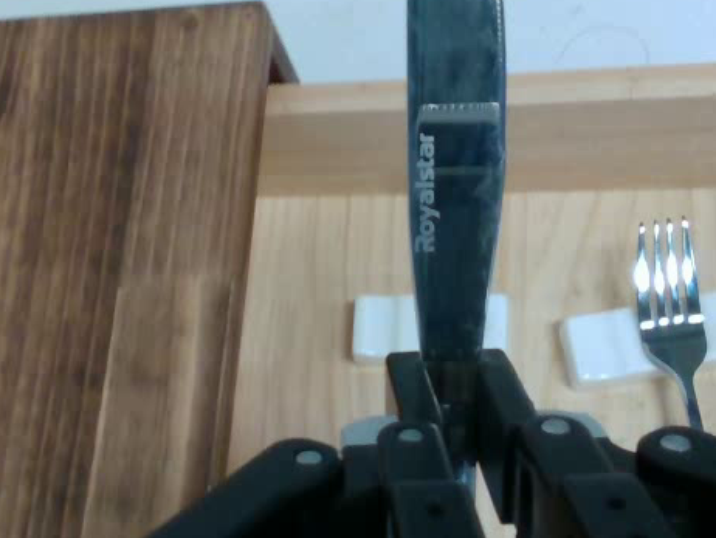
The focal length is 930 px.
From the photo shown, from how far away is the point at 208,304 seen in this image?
0.36 meters

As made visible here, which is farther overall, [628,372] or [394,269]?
[394,269]

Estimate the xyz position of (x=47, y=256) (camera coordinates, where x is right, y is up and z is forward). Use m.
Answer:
(-0.129, 0.005, 0.384)

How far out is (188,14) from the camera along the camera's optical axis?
41.3 centimetres

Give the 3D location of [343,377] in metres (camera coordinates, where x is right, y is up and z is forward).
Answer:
(-0.007, -0.053, 0.458)

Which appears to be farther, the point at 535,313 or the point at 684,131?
the point at 535,313

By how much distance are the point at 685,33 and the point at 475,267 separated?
0.40 metres

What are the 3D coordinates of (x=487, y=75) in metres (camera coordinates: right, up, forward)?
(0.023, 0.034, 0.170)

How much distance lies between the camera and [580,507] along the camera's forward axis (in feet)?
0.40

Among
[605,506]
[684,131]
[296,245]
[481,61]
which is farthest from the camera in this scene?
[296,245]

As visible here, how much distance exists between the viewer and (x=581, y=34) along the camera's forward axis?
21.25 inches

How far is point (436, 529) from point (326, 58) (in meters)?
0.47

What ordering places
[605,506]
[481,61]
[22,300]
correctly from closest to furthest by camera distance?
1. [605,506]
2. [481,61]
3. [22,300]

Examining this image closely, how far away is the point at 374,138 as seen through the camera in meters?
0.43

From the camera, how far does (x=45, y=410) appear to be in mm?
361

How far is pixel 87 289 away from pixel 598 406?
0.23m

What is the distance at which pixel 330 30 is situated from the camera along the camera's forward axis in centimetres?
57.1

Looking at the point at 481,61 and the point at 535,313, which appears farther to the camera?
the point at 535,313

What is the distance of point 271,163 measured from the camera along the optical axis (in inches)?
18.21

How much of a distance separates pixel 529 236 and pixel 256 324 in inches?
5.63

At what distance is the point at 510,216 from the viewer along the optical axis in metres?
0.47

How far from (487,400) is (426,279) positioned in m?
0.03

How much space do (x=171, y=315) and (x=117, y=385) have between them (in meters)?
0.03
